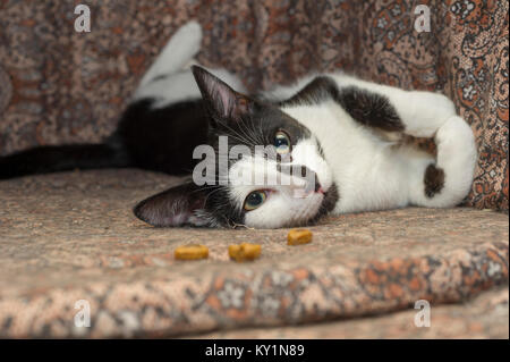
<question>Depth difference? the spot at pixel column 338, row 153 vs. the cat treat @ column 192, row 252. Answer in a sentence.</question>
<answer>The spot at pixel column 338, row 153 is farther by 11.9 cm.</answer>
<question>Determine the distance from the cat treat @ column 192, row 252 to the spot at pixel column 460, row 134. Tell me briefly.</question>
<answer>About 19.5 cm, straight-line.</answer>
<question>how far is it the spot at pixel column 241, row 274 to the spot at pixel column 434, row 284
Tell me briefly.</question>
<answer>~9.3 cm</answer>
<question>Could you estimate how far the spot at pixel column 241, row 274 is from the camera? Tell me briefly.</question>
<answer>Approximately 35.5 cm.</answer>
